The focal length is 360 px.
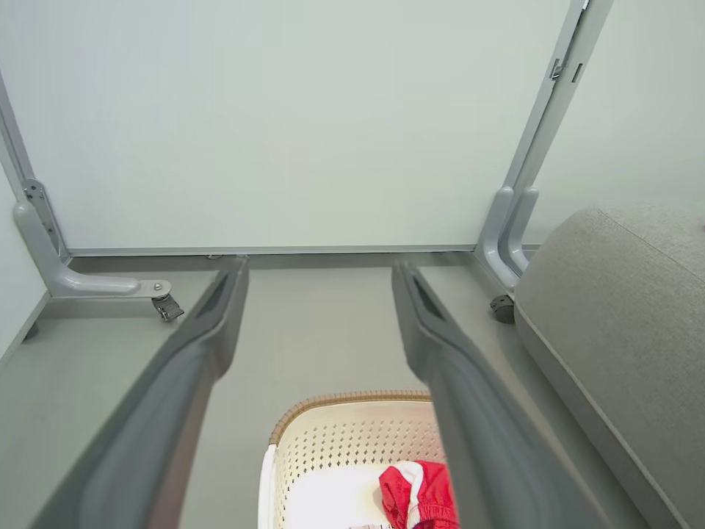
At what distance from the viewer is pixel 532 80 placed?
706mm

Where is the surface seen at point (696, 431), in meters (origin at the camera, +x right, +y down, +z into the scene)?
(0.375, 0.183, 0.418)

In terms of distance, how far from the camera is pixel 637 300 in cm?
49.2

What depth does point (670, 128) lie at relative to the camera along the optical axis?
0.84 meters

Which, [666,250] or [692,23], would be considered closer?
[666,250]

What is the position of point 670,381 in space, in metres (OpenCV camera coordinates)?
(0.367, 0.136, 0.446)

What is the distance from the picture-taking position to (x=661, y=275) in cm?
47.9

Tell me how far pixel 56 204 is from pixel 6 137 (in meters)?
0.15

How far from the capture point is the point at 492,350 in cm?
75.7

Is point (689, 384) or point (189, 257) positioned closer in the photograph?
point (689, 384)

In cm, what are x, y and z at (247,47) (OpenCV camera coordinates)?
(-16.8, -35.3, 55.2)

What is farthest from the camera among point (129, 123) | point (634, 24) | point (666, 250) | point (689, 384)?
point (634, 24)

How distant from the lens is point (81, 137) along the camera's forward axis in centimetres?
56.4

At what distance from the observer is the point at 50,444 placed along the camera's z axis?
0.47m

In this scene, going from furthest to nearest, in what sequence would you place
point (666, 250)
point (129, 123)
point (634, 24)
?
point (634, 24)
point (129, 123)
point (666, 250)

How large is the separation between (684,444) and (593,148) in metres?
0.63

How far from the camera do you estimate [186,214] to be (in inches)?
27.55

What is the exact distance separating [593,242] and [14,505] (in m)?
0.89

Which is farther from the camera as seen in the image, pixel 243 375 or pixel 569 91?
pixel 569 91

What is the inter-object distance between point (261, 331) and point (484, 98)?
0.63 metres

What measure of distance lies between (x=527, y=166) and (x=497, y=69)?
0.779 feet

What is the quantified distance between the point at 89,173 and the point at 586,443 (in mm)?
978

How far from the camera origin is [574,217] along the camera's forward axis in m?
0.62
